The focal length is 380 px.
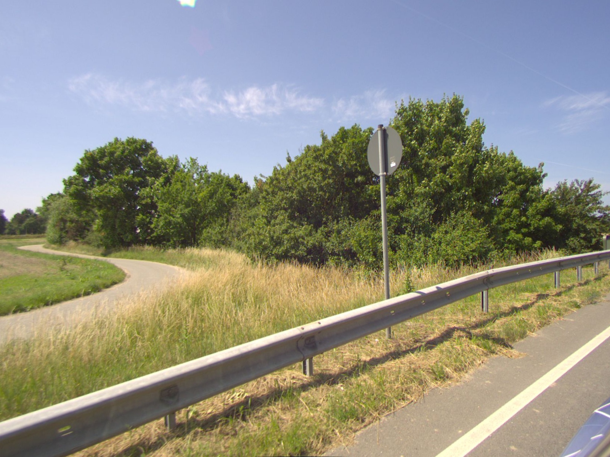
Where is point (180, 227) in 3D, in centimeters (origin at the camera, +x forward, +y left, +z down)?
(3298, 1090, -5)

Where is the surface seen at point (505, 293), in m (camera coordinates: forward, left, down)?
(8.31, -4.38, 1.36)

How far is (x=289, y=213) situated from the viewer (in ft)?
68.0

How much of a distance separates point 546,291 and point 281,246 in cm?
1025

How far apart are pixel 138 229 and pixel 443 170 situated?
95.9ft

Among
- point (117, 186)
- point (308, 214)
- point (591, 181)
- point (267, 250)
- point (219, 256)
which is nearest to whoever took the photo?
point (267, 250)

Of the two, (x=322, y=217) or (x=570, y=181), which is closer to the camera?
(x=322, y=217)

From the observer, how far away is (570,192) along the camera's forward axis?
30.1 metres

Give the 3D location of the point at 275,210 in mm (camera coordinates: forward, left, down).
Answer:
(22067, 1729, -1017)

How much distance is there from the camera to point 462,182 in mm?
17159

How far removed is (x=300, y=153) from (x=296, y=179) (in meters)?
3.68

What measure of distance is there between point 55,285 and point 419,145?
1736cm

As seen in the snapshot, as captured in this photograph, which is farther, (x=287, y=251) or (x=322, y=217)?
(x=322, y=217)

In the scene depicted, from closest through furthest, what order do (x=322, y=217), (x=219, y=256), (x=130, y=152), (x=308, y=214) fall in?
(x=322, y=217), (x=219, y=256), (x=308, y=214), (x=130, y=152)

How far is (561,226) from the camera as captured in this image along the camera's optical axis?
27.0 m

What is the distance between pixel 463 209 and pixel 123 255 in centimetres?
2879

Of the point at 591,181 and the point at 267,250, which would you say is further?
the point at 591,181

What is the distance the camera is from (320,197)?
19.4 metres

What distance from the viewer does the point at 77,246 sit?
42959mm

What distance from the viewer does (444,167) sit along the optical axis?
728 inches

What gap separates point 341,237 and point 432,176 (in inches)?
212

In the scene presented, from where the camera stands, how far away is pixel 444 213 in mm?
17282

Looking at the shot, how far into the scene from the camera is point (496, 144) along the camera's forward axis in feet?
59.1
